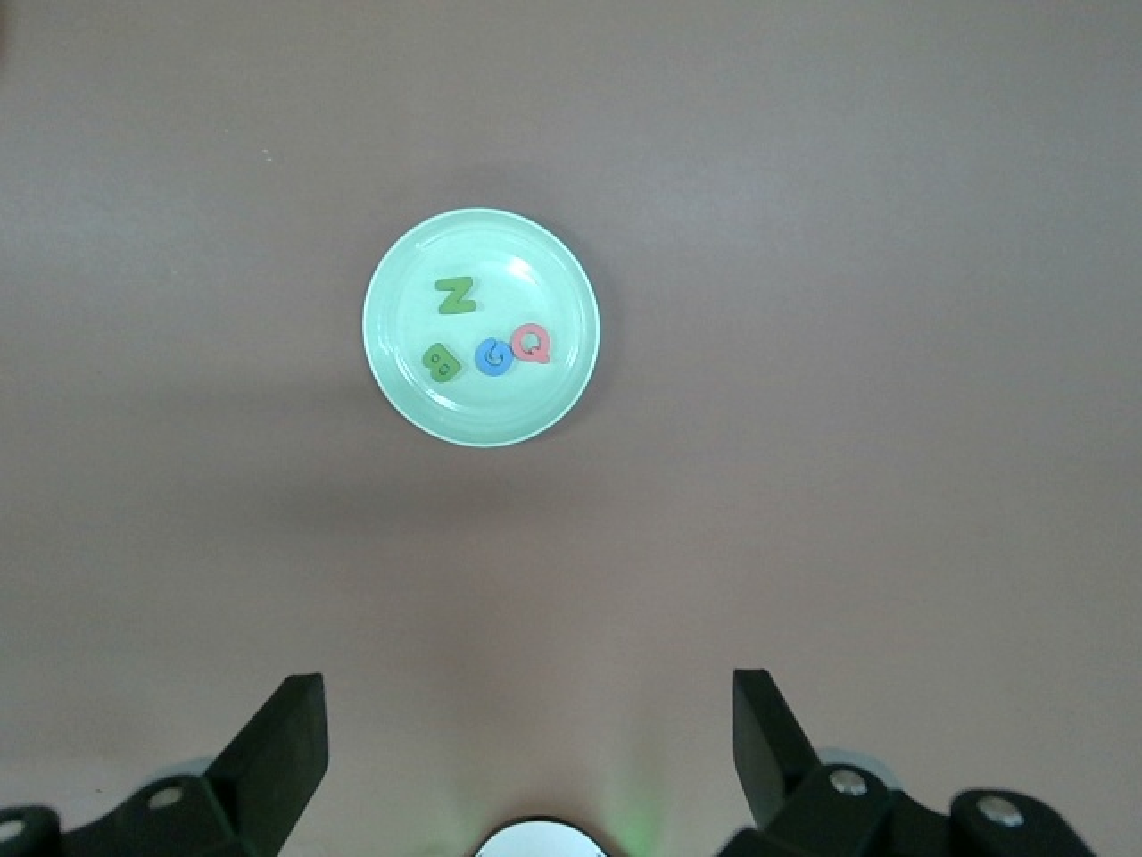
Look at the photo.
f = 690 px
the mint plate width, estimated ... 19.9 cm
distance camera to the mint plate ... 59.6 cm
